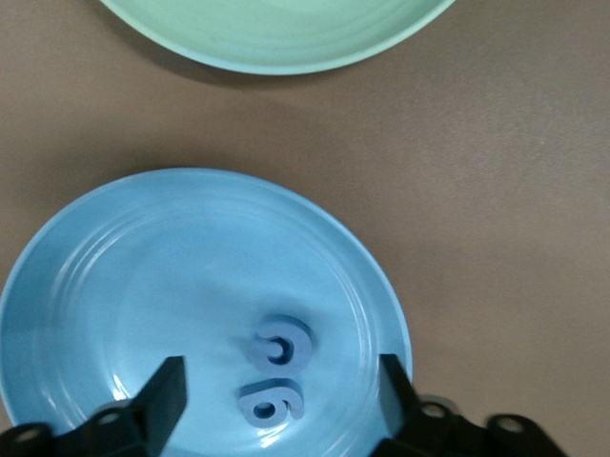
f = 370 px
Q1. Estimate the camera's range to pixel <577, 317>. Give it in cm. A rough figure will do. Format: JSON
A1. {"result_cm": 20}

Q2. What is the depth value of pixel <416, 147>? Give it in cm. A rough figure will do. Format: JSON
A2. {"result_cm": 18}

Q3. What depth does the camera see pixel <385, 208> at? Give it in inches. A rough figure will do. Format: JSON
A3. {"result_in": 7}

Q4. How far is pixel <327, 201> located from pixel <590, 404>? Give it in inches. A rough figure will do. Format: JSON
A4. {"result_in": 7}

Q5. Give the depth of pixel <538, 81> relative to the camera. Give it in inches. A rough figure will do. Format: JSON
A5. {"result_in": 7}

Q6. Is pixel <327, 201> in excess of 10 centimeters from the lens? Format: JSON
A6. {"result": true}

